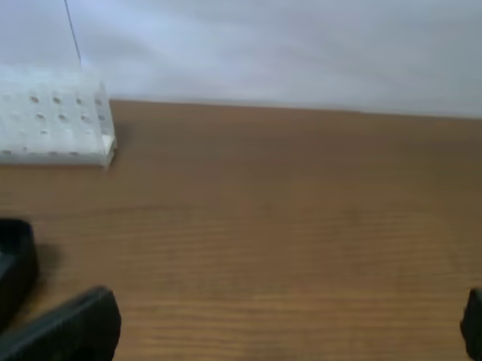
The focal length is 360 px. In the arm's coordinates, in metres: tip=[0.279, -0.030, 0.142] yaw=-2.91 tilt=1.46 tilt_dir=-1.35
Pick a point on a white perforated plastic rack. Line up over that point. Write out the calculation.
White perforated plastic rack: at (27, 115)
Going straight down, the gripper lands: below the picture
Gap right in the picture ≈ -0.271 m
Gap up in the picture ≈ 0.283 m
Picture right, in the arm's axes = (cos(yaw), sin(yaw)) = (cos(-2.91), sin(-2.91)) = (-0.973, -0.230)
Picture up, in the arm's axes = (-sin(yaw), cos(yaw)) = (0.230, -0.973)
Move = gap right × picture right + gap up × picture up = -0.271 × (-0.973, -0.230) + 0.283 × (0.230, -0.973) = (0.329, -0.213) m
New position = tip + move = (0.279, -0.030) + (0.329, -0.213) = (0.608, -0.243) m
Length of the move = √(0.329² + (-0.213)²) = 0.392 m
Lined up before the move (within 0.02 m)? 0.392 ≥ 0.02, so no
